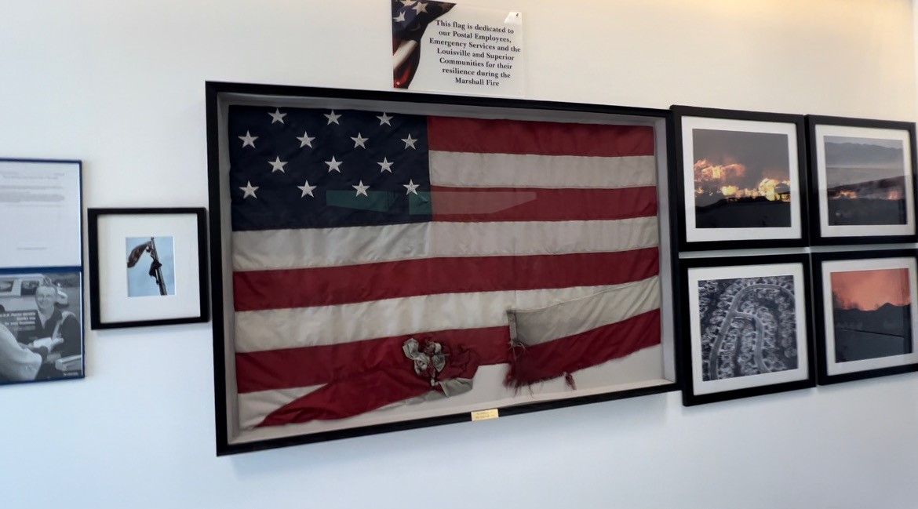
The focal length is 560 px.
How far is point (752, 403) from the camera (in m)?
1.340
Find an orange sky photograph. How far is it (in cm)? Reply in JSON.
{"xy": [871, 288], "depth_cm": 144.7}
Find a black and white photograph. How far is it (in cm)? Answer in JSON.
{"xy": [746, 326], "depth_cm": 132.8}
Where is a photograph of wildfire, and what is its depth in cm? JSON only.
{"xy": [741, 179], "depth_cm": 132.0}
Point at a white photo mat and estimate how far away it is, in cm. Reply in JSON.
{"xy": [697, 325], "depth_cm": 127.8}
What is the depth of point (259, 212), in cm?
103.6
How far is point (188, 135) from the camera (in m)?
1.010
